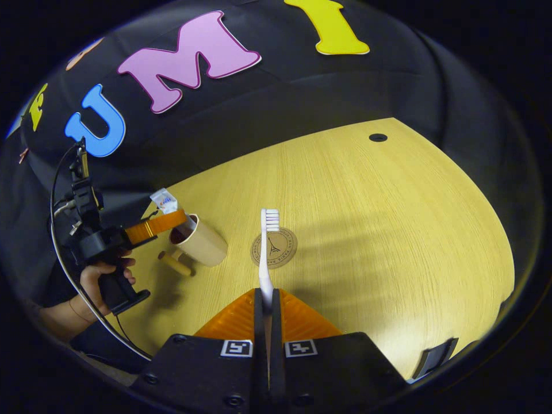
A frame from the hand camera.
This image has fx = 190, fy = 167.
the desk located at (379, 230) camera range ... 26 cm.
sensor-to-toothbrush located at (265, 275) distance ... 14 cm.
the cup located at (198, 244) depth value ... 29 cm.
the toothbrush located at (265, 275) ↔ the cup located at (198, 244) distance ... 20 cm.
